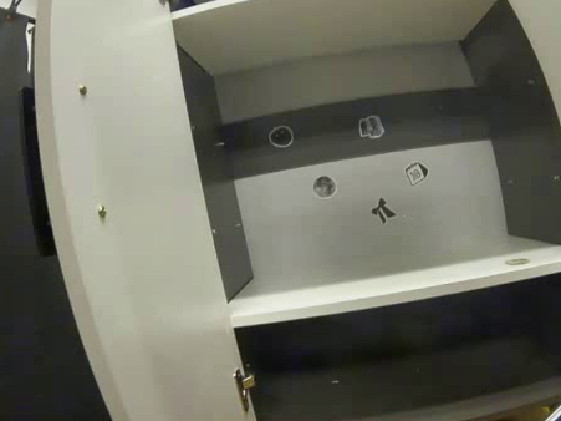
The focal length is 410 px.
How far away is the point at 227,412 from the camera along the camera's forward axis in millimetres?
361

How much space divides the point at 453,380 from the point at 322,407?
0.201 meters

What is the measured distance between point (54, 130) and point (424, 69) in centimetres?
67.2

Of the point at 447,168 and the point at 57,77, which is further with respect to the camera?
the point at 447,168

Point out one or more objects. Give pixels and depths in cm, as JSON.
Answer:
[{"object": "shoe cabinet", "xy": [372, 290], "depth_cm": 44.4}]

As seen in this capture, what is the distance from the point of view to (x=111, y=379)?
0.203m

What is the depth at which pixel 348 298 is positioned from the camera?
16.88 inches

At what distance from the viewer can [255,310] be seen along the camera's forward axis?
17.62 inches

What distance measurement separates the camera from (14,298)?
709 millimetres

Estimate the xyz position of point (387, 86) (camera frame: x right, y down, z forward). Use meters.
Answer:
(0.194, -0.264, 0.686)

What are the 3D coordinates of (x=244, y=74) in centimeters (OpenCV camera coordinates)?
(-6.4, -29.1, 70.2)

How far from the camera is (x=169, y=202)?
354mm

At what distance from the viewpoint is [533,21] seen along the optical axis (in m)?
0.377

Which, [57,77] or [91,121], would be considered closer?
[57,77]

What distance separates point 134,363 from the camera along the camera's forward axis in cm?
23.0

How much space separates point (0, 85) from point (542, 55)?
1.090m

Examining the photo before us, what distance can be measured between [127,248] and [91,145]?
85 mm

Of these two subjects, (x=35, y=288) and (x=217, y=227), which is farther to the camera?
(x=35, y=288)
